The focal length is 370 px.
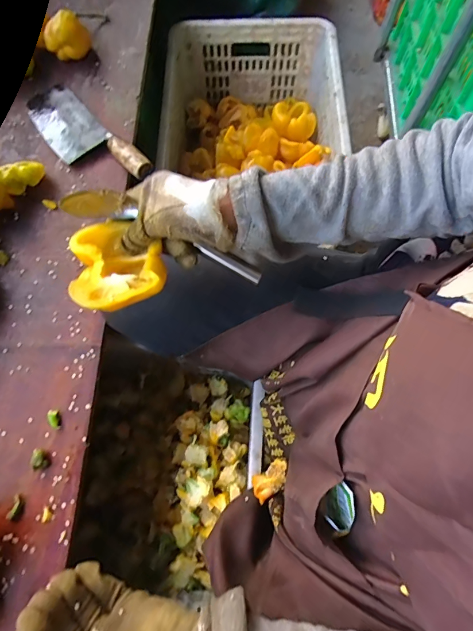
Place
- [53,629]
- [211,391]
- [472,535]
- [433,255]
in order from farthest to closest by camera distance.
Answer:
[211,391] → [433,255] → [53,629] → [472,535]

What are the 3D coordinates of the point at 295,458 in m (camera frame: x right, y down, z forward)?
(0.068, 0.165, 0.428)

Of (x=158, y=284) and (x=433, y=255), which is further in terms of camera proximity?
(x=433, y=255)

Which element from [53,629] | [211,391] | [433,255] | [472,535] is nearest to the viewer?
[472,535]

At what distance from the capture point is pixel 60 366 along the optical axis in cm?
48.3

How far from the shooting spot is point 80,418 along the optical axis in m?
0.463

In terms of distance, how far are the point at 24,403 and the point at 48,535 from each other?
15.6 cm

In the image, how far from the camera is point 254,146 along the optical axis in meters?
0.874

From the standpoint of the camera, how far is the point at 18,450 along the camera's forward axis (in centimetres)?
44.7

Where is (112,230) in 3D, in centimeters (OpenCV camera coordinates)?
(-12.5, -8.5, 37.3)

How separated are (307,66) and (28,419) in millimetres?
976

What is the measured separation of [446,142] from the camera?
0.304m

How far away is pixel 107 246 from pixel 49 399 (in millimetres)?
225

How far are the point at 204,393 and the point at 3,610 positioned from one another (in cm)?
38.6

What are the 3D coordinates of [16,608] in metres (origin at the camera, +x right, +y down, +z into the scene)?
(-0.231, 0.307, 0.390)

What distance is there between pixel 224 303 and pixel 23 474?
1.017ft

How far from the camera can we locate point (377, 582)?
31.3 cm

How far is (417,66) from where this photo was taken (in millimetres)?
761

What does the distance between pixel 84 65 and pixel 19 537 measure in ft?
2.435

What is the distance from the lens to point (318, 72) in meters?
0.911

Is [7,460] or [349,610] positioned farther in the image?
[7,460]

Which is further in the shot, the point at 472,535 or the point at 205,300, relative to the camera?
the point at 205,300

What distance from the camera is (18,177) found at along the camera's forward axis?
0.546 meters
